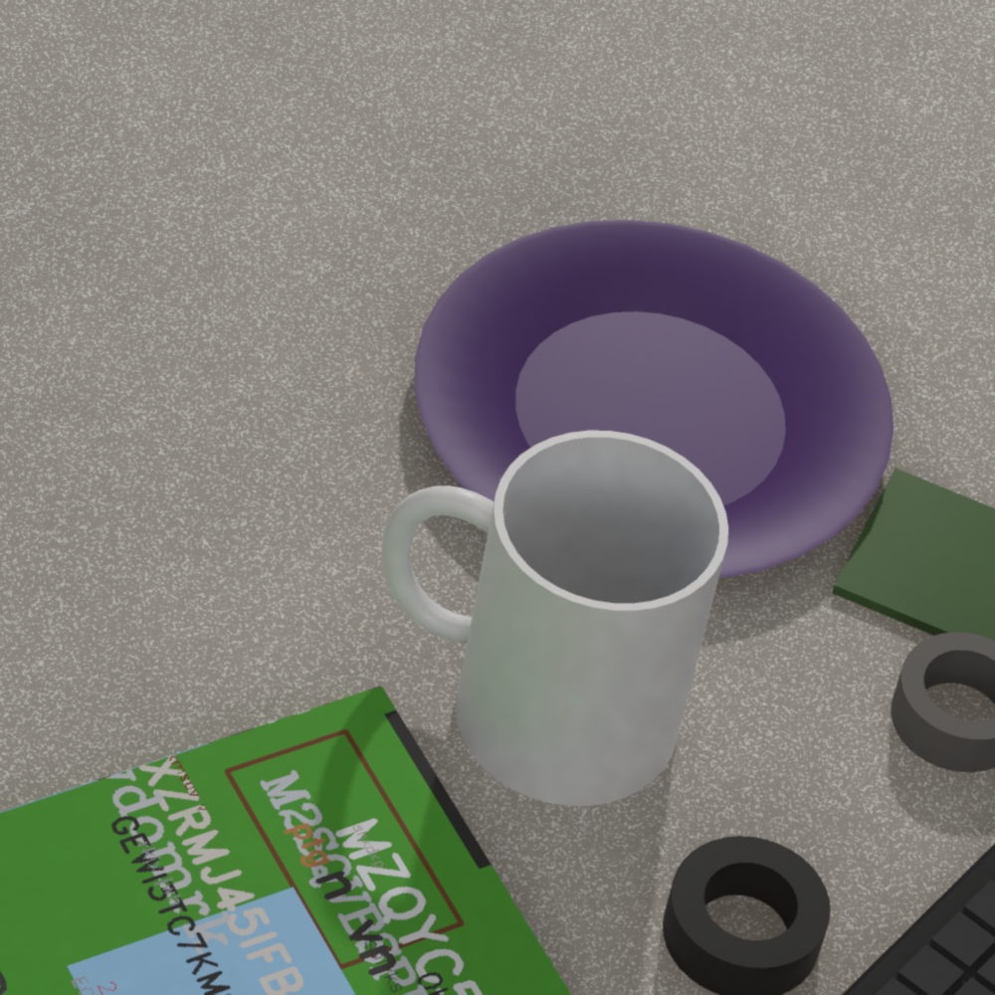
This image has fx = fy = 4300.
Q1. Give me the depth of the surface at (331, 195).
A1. about 5 feet

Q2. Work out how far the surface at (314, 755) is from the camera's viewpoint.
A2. about 5 feet

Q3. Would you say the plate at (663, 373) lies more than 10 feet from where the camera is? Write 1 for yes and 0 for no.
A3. 0

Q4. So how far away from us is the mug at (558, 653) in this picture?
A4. about 5 feet

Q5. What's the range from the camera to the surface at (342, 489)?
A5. about 5 feet

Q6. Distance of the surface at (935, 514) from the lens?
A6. about 5 feet

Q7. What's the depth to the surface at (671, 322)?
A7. about 5 feet

